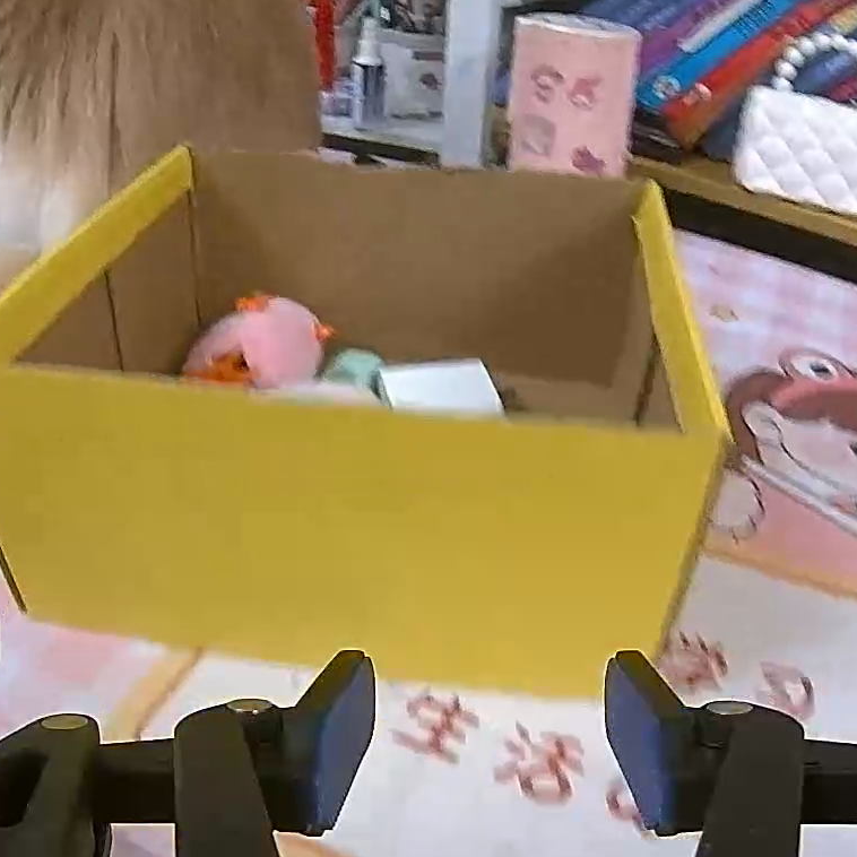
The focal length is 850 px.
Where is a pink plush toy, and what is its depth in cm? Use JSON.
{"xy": [273, 343], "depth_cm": 38.6}
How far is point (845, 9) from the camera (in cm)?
58.9
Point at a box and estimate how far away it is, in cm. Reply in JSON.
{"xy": [479, 553], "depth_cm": 25.3}
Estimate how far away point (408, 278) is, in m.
0.431
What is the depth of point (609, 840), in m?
0.254
